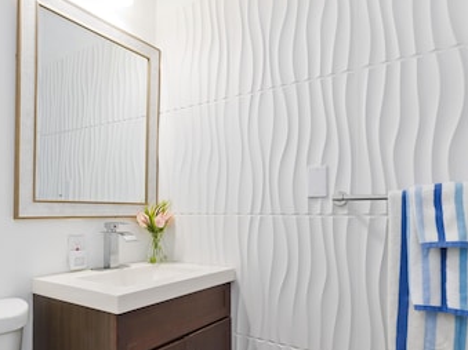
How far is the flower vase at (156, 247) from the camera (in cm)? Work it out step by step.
Edge pixels: (157, 231), (157, 263)
Physical size ≈ 15.2 cm
Size in pixels = 263 − 231 = 32 px
Focal length ≈ 380 px
Depth = focal length × physical size ÷ size in pixels = 380 × 15.2 ÷ 32 = 180.5 cm
